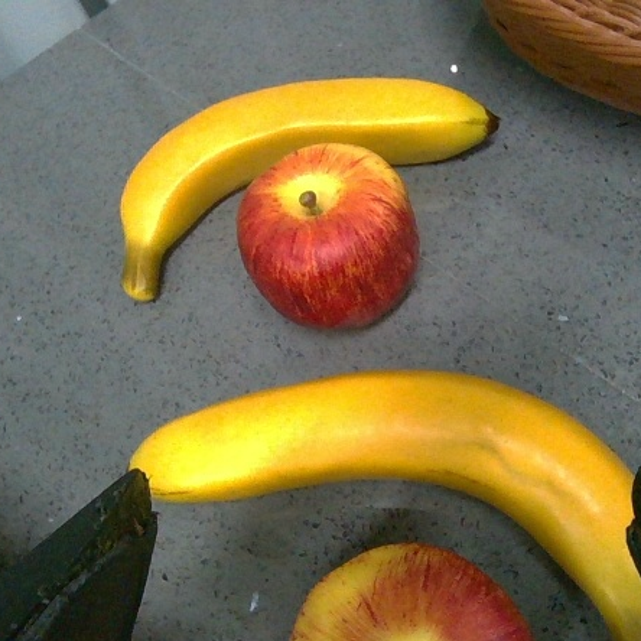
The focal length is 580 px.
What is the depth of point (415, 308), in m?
0.25
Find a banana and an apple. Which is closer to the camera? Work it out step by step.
Banana: pixel (412, 121), depth ≈ 26.2 cm
Apple: pixel (329, 244), depth ≈ 20.1 cm
Comparison: 20.1 < 26.2
Closer to the camera: apple
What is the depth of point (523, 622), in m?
0.14
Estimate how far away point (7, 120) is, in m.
0.38
